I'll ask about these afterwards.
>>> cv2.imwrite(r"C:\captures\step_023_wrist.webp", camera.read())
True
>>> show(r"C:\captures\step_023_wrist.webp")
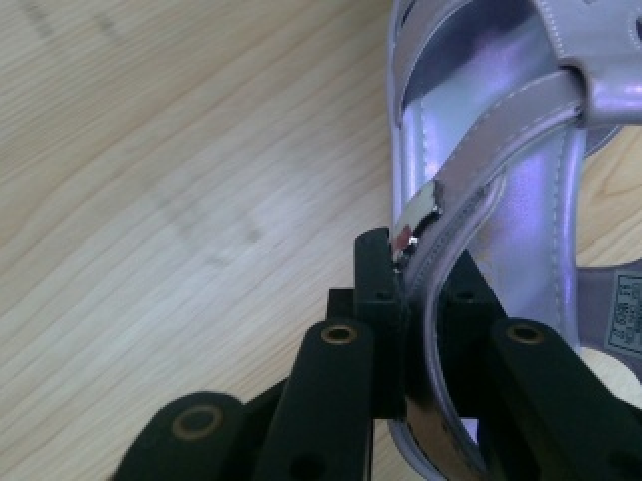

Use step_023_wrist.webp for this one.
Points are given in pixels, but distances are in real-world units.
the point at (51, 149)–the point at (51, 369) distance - 3.2 inches
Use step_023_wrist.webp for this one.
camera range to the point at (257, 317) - 6.3 inches
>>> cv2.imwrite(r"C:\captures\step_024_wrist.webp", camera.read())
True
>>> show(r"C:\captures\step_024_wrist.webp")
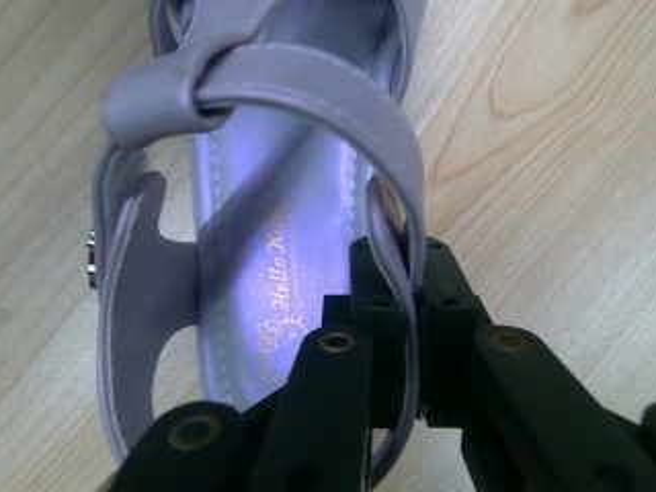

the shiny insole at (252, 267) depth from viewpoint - 4.5 inches
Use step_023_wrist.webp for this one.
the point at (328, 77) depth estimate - 6.7 inches
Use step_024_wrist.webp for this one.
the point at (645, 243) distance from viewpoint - 5.1 inches
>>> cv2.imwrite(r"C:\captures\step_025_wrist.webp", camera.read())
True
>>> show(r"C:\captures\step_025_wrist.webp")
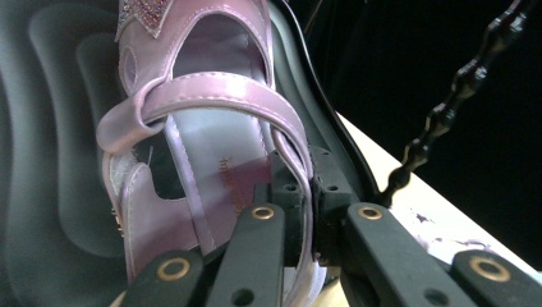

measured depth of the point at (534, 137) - 33.2 inches
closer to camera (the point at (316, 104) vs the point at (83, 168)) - the point at (83, 168)
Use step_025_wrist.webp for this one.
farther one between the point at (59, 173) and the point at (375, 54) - the point at (375, 54)
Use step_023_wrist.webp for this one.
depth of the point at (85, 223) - 6.5 inches
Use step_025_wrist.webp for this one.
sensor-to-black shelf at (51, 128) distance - 6.4 inches
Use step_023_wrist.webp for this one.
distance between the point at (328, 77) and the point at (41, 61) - 4.3 inches
